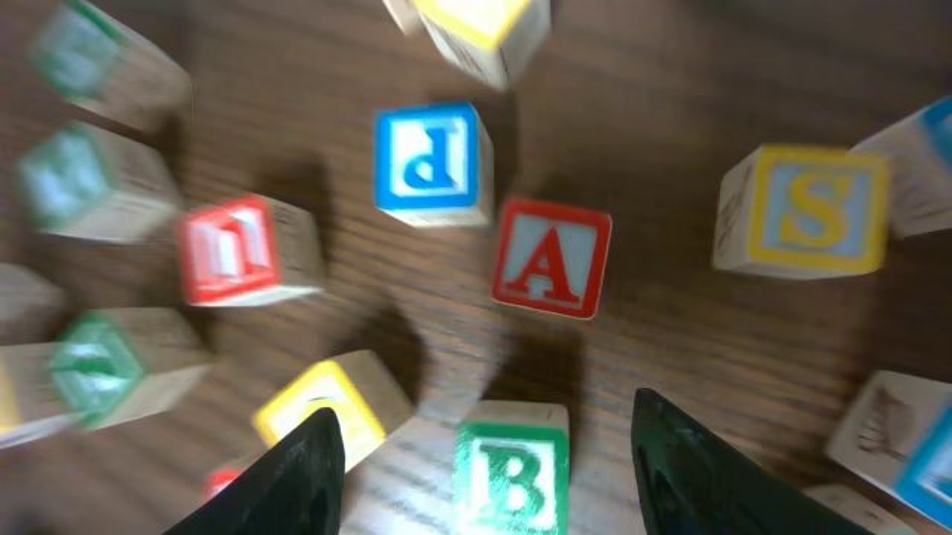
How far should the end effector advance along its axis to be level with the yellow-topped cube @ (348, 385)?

1.6 inches.

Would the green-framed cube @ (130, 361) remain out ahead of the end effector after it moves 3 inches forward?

No.

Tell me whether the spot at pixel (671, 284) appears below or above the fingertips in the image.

Above.

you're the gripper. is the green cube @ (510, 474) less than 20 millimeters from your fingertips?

No.

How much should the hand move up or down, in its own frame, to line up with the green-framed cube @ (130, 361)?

Down: 0.8 inches.

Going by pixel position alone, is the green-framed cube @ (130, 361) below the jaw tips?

No.

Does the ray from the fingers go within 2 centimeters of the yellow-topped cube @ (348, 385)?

No.

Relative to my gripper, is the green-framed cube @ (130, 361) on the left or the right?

Left.

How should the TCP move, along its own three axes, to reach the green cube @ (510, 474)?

Right: 0.4 inches / down: 1.3 inches / forward: 0.9 inches.

